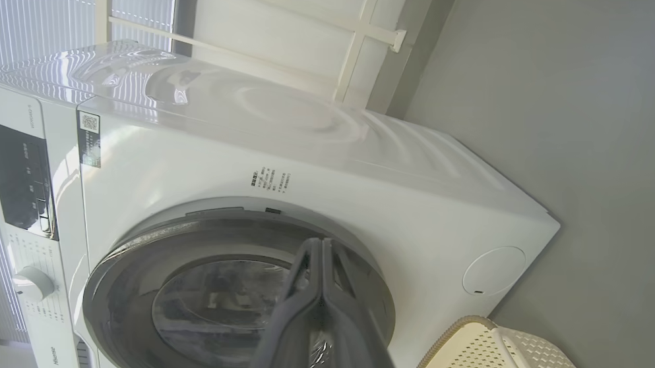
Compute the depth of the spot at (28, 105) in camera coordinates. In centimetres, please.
34.8 centimetres.
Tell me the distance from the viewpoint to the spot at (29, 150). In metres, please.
0.369 metres.
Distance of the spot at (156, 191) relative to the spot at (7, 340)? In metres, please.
2.036 metres.
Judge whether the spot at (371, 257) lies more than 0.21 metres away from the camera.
Yes.
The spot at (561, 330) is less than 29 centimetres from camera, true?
No.
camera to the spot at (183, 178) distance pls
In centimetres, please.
40.5 centimetres.
